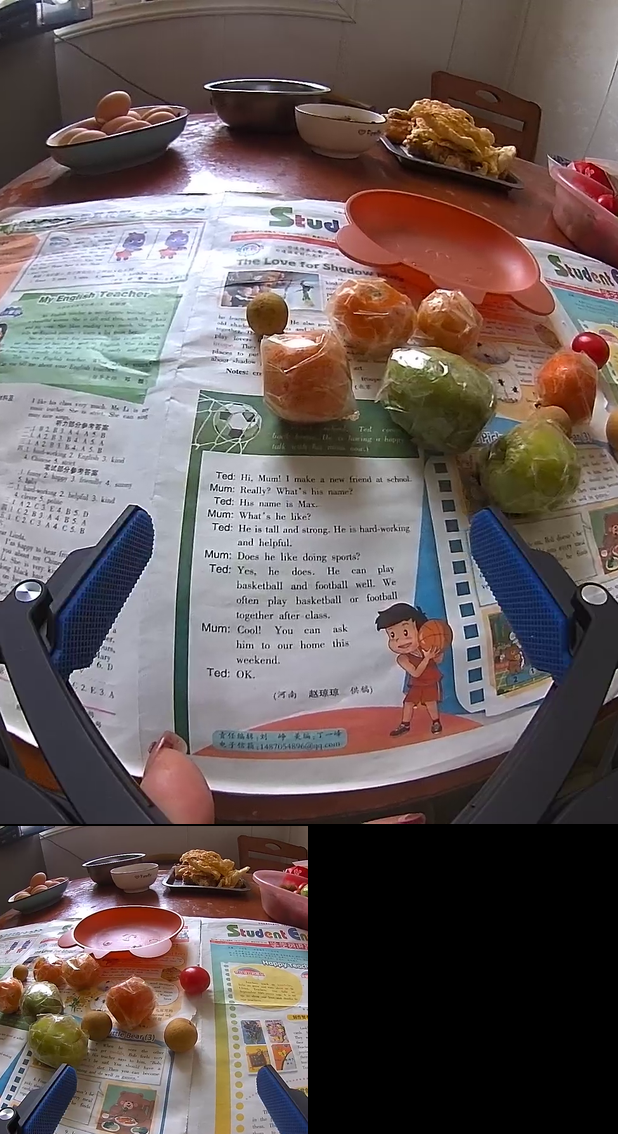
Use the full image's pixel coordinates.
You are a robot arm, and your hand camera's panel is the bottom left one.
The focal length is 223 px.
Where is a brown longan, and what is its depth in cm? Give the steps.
Pixel: (181, 1035)
Edges: (175, 1018), (185, 1052)
Apparent size = √((185 - 175)² + (1052 - 1018)²) = 35 px
Actual size ≈ 2.6 cm
Distance = focal length · actual size / apparent size = 223 · 2.6 / 35 = 16.6 cm
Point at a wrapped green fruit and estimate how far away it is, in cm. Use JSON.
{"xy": [57, 1040], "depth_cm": 14.4}
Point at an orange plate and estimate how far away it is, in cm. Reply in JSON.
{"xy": [130, 931], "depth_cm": 31.1}
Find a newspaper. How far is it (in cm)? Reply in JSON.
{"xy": [296, 1042], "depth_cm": 17.1}
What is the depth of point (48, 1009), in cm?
17.5
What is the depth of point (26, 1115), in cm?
6.3
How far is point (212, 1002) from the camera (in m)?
0.209
